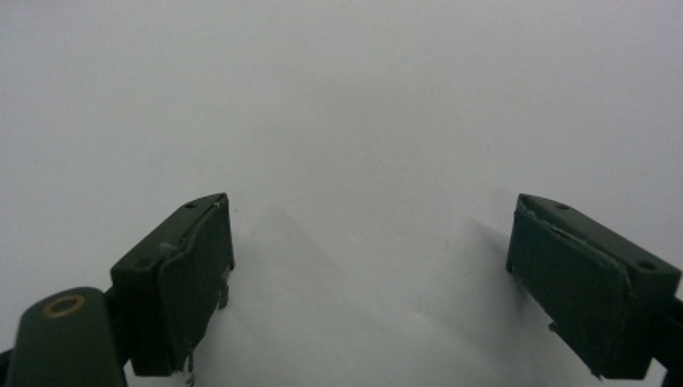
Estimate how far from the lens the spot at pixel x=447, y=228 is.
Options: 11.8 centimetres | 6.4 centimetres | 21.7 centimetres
11.8 centimetres

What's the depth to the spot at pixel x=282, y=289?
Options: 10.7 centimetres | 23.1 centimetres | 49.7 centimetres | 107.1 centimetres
10.7 centimetres

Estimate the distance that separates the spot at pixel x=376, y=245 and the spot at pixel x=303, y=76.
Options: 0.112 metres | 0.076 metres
0.076 metres

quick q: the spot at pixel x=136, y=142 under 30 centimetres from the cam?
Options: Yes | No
Yes

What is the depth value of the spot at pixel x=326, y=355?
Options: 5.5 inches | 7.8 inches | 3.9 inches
3.9 inches

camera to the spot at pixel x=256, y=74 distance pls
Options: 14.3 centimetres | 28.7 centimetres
14.3 centimetres

